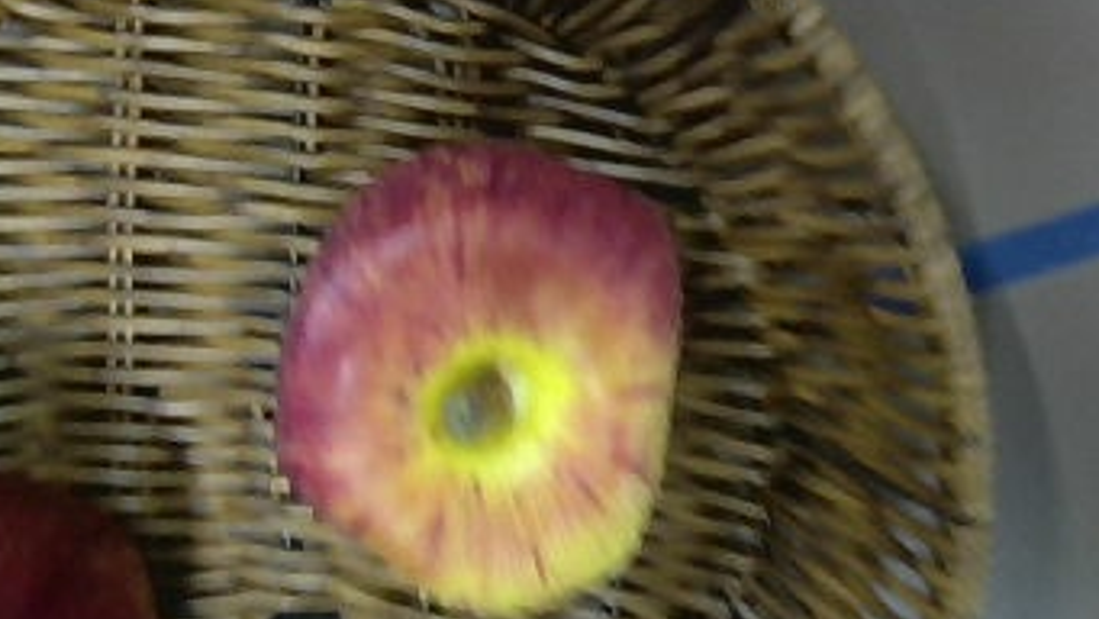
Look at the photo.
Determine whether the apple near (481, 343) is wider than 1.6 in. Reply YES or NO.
YES

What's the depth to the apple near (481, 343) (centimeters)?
21.1

